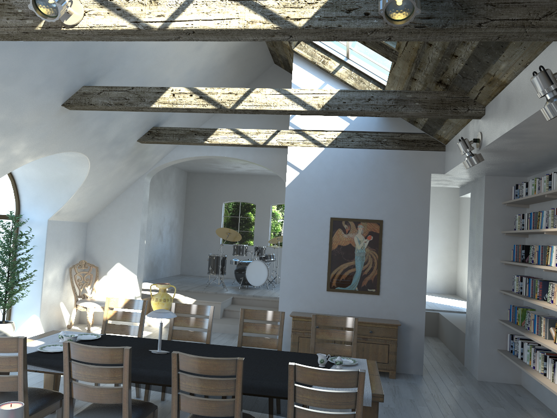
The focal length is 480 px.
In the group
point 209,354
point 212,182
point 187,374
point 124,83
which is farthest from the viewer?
point 212,182

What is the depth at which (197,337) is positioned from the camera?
198 inches

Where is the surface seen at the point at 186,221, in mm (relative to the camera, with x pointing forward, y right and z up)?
(13877, -2652, -352)

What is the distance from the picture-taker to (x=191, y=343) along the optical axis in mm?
4450

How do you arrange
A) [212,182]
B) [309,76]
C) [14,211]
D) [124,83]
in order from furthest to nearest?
[212,182] > [14,211] > [309,76] > [124,83]

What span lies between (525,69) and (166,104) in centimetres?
349

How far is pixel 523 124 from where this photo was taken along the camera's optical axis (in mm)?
3803

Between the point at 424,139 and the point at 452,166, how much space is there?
0.74 metres

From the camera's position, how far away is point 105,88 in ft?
17.7

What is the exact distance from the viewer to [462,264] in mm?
12111

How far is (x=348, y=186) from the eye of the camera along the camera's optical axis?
6.89 m

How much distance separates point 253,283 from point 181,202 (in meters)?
3.85

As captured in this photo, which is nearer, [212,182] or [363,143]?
[363,143]

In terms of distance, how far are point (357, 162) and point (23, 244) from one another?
16.8 feet

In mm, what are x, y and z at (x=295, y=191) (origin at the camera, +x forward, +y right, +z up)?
(6991, 240, 256)

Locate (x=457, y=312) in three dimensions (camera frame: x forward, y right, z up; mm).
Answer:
(9473, 3509, -2035)

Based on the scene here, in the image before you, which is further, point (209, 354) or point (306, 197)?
point (306, 197)

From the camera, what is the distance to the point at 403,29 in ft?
9.78

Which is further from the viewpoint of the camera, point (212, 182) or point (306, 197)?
point (212, 182)

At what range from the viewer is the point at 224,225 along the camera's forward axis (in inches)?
544

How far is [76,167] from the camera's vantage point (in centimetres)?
714

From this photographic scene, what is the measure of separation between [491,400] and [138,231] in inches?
240

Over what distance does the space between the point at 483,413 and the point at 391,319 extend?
1.76 meters
